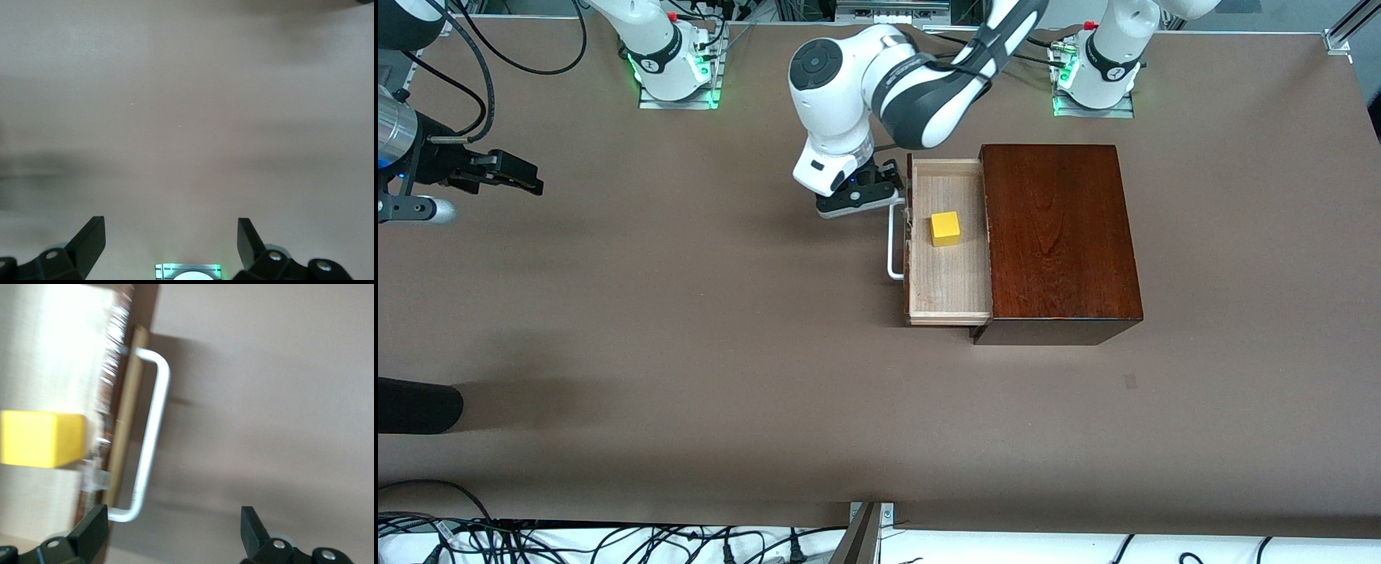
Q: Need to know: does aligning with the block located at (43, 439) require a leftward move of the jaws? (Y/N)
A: Y
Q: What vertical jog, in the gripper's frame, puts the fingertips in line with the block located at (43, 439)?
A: About 4.7 centimeters up.
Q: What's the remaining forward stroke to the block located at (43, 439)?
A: Approximately 4.3 centimeters.
